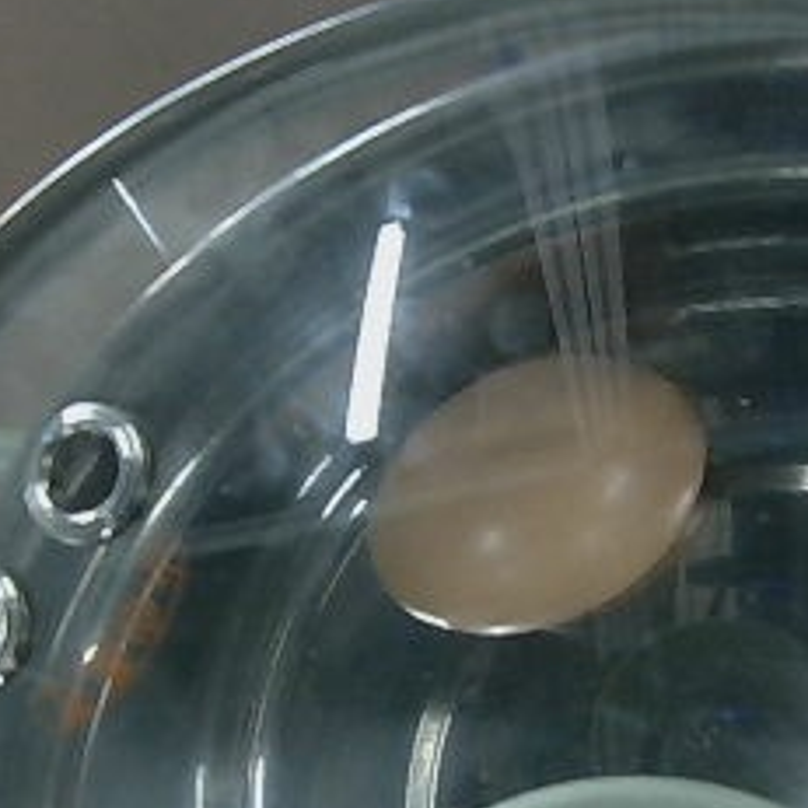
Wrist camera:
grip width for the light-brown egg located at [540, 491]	6.1 centimeters
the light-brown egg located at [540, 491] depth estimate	27.1 centimeters
